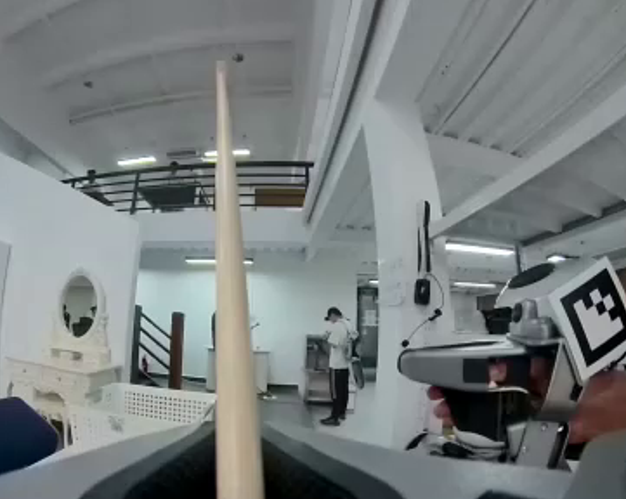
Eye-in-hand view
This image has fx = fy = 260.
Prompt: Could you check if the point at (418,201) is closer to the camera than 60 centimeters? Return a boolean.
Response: false

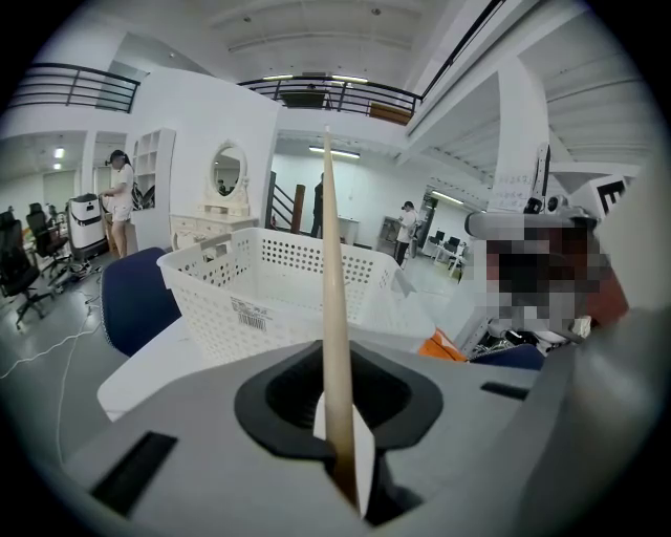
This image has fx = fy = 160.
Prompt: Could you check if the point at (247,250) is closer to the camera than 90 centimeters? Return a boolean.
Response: true

